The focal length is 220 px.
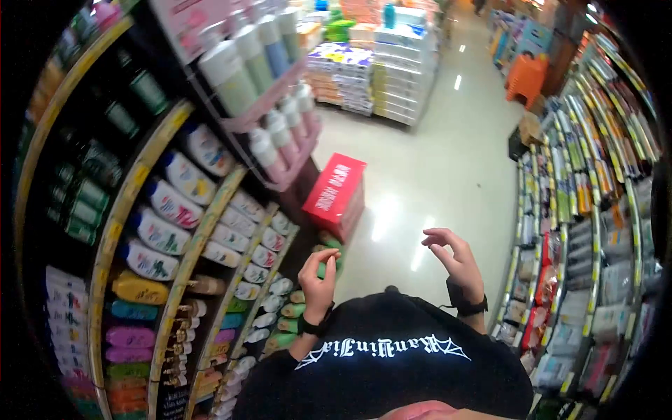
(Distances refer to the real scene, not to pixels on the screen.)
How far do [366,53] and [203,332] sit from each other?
2074mm

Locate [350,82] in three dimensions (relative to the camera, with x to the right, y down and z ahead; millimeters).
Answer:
(78, -1061, 1542)

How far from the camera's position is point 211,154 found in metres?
0.489

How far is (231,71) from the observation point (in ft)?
1.056

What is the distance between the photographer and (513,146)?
4.951 feet

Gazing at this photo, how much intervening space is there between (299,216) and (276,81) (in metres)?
0.756

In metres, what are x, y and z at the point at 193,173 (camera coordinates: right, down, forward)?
(-0.388, -0.098, 0.460)

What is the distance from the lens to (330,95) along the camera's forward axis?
1749 mm

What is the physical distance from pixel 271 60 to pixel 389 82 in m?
1.326

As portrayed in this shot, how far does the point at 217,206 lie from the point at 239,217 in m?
0.137

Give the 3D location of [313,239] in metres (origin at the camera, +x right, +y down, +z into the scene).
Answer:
(-0.165, 0.171, 1.261)

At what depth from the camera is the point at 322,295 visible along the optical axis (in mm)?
349

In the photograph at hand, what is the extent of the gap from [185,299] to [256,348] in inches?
32.84

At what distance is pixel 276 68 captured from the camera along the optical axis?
0.435m

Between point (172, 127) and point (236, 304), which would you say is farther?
point (236, 304)

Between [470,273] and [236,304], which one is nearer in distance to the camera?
[470,273]

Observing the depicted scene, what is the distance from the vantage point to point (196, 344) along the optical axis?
2.053 ft

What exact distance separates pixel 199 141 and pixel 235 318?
34.81 inches

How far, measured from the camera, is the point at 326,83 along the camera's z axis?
163.7 cm

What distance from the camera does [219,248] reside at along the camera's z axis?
0.639 m
